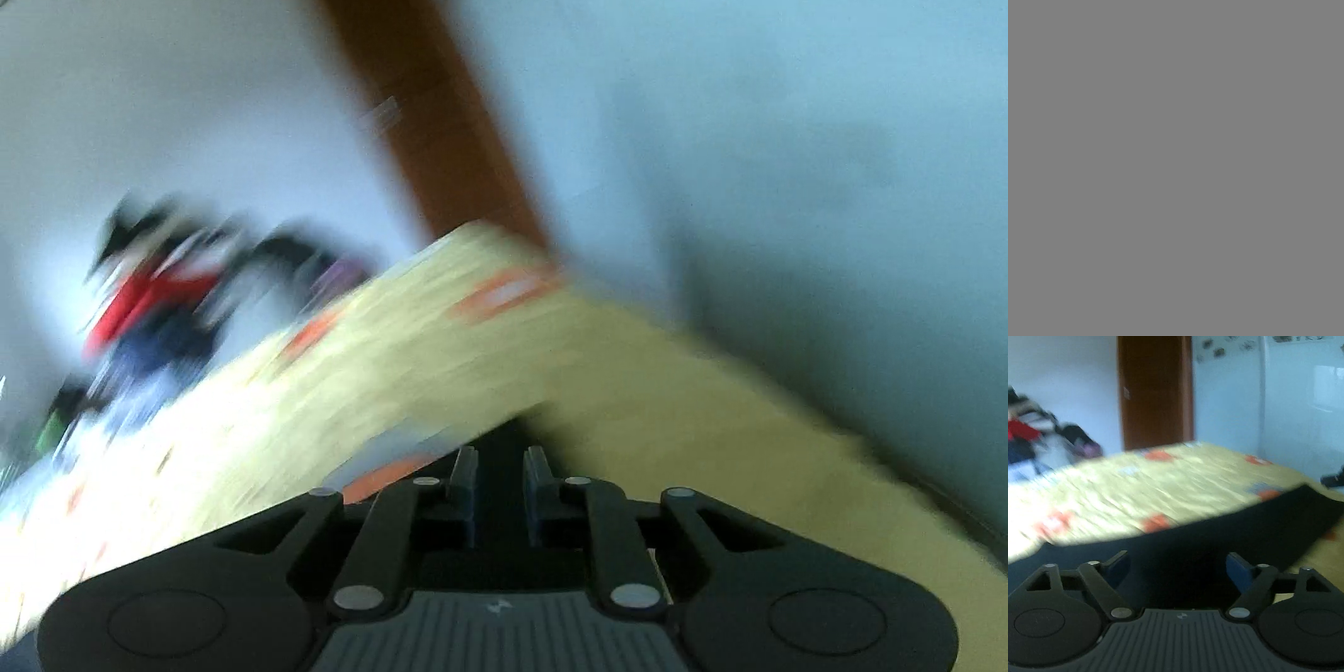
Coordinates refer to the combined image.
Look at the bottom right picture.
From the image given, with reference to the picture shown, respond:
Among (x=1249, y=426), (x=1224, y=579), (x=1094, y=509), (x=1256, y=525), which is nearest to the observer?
(x=1224, y=579)

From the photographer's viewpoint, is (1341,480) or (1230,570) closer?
(1230,570)

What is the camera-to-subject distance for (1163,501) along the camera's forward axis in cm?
38.7

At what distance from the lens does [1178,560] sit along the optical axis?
9.10 inches

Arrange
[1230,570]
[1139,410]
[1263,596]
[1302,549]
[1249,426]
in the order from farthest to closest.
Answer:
[1139,410], [1249,426], [1302,549], [1230,570], [1263,596]

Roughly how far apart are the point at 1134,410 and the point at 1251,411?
175.3 cm

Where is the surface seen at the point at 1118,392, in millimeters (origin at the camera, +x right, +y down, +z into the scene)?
(-719, -1369, 2128)

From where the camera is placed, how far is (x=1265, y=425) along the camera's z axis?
2.957ft

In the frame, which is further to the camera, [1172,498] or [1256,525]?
[1172,498]

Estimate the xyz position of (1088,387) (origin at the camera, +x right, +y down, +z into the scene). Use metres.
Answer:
(-1.048, -1.382, 1.941)

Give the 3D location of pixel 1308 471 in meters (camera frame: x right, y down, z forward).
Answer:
(0.582, -0.145, 0.742)

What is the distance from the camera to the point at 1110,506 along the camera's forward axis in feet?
1.254

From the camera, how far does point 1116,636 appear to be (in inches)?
1.84

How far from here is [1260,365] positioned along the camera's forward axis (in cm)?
78.0

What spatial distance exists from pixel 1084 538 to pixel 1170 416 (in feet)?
8.379

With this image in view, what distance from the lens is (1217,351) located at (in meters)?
1.031

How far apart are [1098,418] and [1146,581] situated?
2.425 meters

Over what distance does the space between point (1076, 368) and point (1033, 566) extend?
249.4cm

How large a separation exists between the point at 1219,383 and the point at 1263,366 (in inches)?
16.05

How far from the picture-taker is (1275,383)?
29.36 inches

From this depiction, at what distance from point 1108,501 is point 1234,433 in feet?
3.272

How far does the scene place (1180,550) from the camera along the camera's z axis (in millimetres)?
246

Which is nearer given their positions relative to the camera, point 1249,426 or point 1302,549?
point 1302,549
